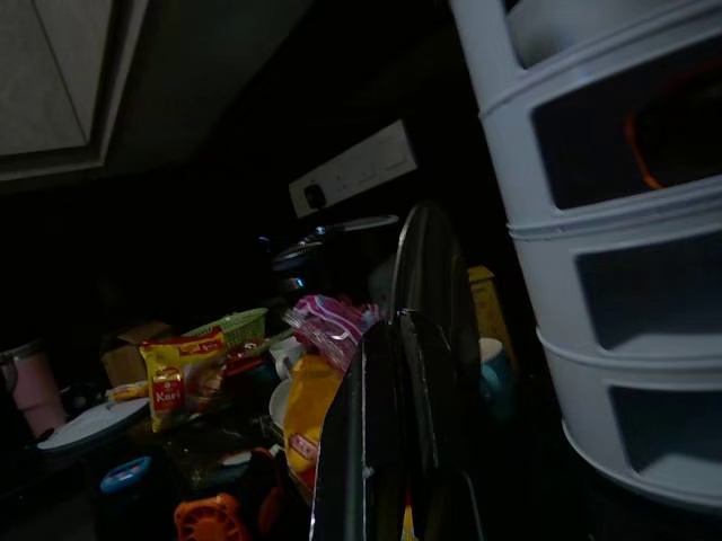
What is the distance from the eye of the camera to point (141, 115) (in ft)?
2.554

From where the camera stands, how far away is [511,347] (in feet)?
1.777

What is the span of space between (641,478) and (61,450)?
96.3 cm

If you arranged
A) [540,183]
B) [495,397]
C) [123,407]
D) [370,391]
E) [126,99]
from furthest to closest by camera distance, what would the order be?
[123,407], [126,99], [495,397], [540,183], [370,391]

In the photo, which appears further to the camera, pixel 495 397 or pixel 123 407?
pixel 123 407

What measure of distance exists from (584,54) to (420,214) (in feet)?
0.563

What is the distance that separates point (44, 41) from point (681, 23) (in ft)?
3.532

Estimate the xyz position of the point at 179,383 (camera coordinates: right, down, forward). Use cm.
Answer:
(-31.1, 20.9, 77.7)

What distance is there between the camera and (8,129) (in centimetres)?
86.1

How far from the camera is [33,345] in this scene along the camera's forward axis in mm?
964

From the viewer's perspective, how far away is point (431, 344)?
0.087m

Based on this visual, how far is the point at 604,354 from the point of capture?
1.001 feet

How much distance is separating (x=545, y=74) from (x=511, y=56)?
0.086ft

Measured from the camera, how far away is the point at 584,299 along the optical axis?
11.95 inches

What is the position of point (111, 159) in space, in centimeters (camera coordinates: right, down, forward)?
(-52.8, -21.7, 95.8)

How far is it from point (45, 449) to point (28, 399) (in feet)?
0.466

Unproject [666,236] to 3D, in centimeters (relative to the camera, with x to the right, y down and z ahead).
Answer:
(17.4, -1.5, 25.8)

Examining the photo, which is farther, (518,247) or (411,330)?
(518,247)

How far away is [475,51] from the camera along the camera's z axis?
300 millimetres

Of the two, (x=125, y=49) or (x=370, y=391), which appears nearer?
(x=370, y=391)

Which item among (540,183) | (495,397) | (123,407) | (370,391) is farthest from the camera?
(123,407)

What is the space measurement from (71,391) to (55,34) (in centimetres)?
77.2

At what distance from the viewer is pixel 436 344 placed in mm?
87
